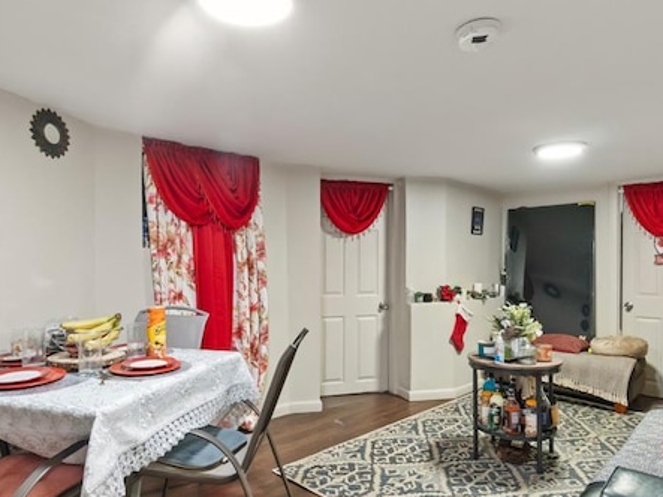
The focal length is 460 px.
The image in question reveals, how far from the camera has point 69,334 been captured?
7.10ft

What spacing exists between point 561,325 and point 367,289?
231 centimetres

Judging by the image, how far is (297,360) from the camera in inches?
157

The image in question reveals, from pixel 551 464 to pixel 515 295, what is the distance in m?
2.71

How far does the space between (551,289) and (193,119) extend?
13.9 ft

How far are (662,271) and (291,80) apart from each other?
4.28 meters

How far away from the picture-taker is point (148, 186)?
3.10 metres

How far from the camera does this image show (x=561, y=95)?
2347 millimetres

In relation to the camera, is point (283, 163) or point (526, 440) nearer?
point (526, 440)

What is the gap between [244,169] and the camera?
3.58 meters

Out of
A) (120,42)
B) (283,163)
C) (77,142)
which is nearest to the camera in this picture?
(120,42)

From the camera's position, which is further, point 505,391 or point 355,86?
point 505,391

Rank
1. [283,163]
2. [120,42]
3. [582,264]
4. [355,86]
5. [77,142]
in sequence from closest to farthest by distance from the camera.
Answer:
[120,42], [355,86], [77,142], [283,163], [582,264]

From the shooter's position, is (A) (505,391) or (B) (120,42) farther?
(A) (505,391)

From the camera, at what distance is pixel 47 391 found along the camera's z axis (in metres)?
1.68

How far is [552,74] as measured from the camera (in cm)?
210

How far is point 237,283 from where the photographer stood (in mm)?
3534

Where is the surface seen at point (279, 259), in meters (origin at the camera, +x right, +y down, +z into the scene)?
(-0.45, 0.10, 3.91)

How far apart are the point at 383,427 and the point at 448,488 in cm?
103

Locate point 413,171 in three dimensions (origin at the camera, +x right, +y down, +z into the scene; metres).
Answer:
(0.75, -0.70, 4.22)

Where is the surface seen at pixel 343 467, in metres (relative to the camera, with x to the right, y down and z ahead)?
(0.08, 1.42, 2.86)

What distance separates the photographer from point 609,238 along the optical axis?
15.7 feet

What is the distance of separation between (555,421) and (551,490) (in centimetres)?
49
